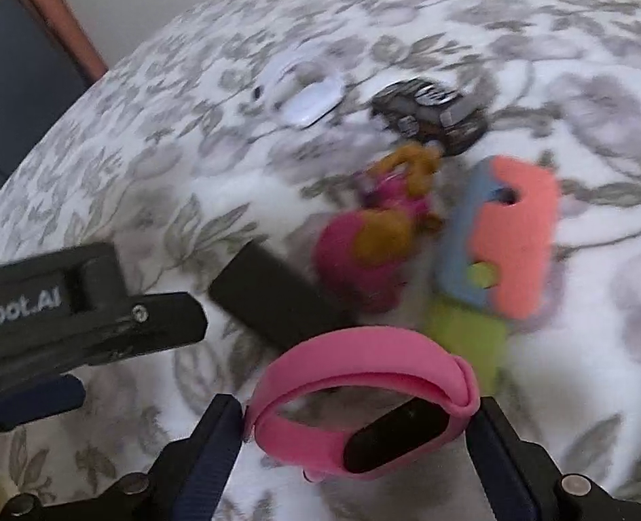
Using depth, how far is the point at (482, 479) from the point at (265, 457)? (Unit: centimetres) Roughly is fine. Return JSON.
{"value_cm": 9}

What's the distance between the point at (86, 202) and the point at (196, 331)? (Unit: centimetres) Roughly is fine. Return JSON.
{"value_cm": 27}

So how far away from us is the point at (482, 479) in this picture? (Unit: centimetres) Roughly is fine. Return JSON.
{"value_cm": 9}

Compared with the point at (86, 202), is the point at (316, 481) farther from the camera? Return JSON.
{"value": false}

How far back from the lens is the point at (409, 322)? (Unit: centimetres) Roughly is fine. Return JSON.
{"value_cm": 16}

